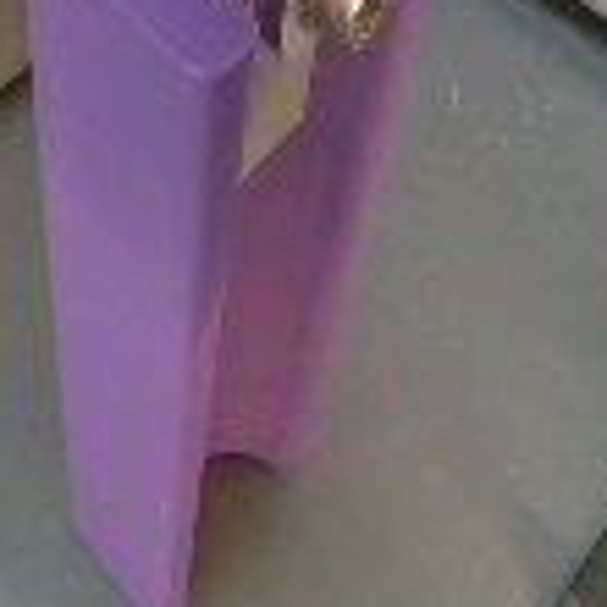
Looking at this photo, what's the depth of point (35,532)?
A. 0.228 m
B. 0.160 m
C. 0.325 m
A

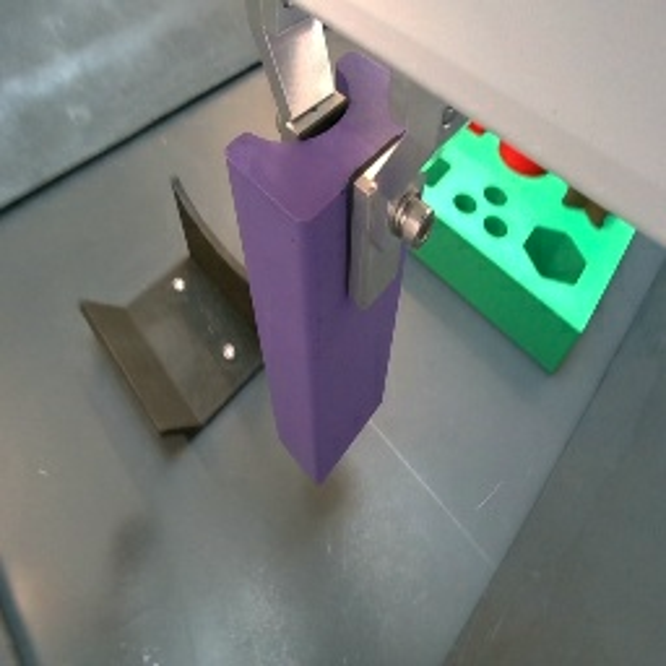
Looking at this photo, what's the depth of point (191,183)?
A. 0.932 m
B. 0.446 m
B

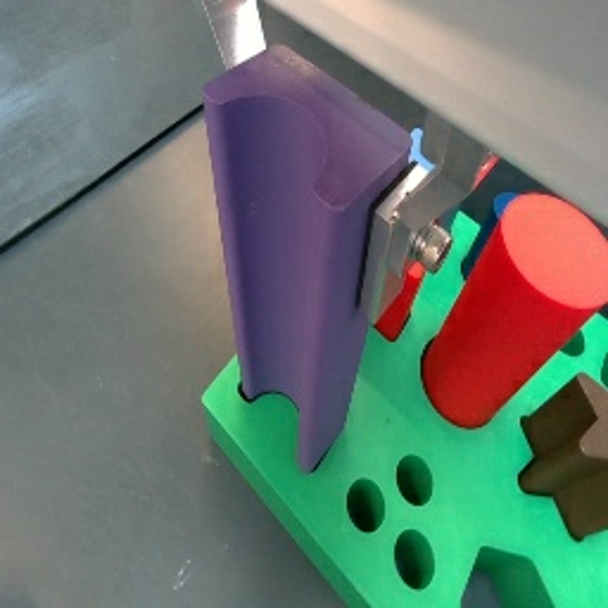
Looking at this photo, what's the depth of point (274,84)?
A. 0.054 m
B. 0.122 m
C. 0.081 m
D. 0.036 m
B

